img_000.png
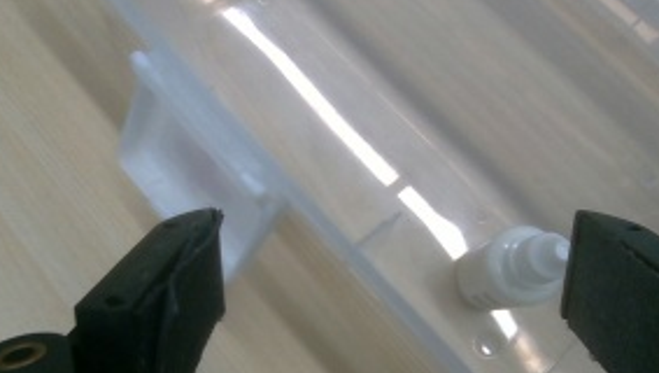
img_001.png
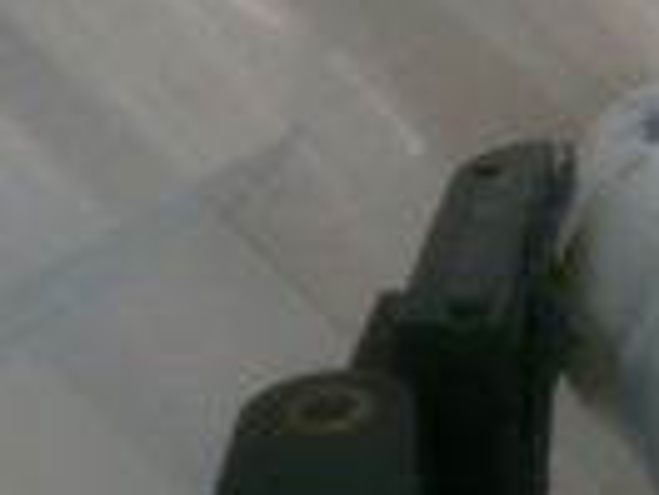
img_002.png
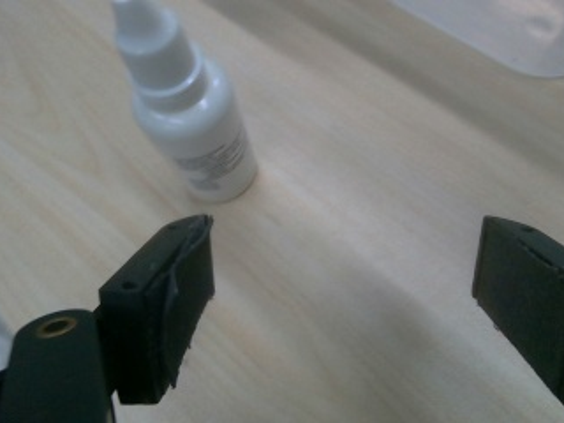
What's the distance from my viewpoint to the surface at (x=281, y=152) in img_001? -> Roughly 0.154 metres
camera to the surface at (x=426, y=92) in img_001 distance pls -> Roughly 0.146 metres
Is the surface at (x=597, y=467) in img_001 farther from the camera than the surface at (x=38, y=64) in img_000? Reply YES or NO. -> NO
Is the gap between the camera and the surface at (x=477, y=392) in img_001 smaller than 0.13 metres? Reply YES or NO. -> YES
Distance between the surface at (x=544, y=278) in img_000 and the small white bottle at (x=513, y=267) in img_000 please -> Roughly 0.013 metres
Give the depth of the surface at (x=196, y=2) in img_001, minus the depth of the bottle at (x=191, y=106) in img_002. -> 0.044 metres
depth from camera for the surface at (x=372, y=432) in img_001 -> Roughly 0.070 metres
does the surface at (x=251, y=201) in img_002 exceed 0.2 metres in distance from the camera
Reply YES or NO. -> NO
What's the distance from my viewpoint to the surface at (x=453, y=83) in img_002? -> Roughly 0.164 metres
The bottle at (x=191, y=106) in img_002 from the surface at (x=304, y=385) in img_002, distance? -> Roughly 0.095 metres
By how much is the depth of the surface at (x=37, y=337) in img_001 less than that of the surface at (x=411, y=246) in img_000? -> 0.071 metres
